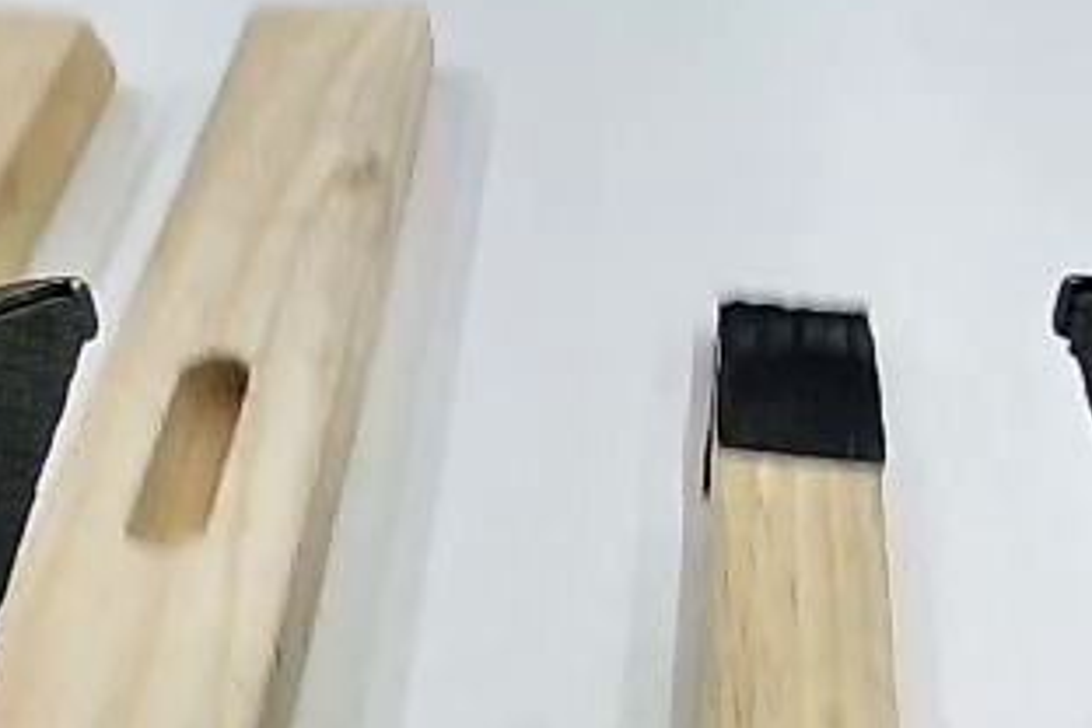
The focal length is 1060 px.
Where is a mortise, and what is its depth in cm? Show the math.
Location: (180, 491)
Endpoints: (160, 543), (222, 357)
Span in pixels = sqrt((222 - 160)^2 + (543 - 357)^2) = 196 px
Real span: about 3.1 cm
Depth = focal length * real span / span in pixels = 1060 * 3.1 / 196 = 16.8 cm
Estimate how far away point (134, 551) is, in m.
0.14
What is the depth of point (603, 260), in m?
0.21
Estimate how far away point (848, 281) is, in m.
0.20
